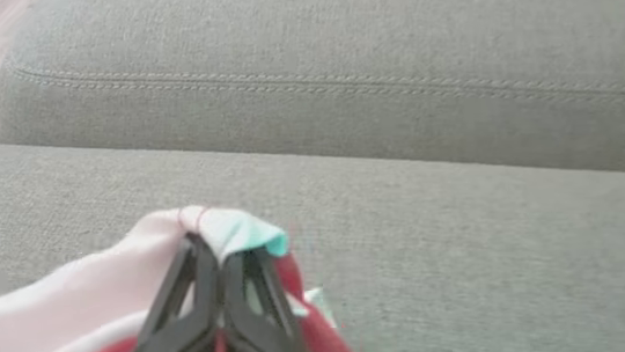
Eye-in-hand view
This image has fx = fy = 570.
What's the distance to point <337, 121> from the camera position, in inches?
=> 15.0in from the camera.
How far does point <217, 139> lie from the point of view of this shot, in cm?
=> That's 39.0cm.
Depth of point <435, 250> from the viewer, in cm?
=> Close to 22.5cm.
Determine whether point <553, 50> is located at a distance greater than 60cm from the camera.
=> No.
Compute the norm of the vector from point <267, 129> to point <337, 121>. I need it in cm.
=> Just about 4.6cm.
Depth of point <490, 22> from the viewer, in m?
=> Point <490, 22> sits about 0.392m away.
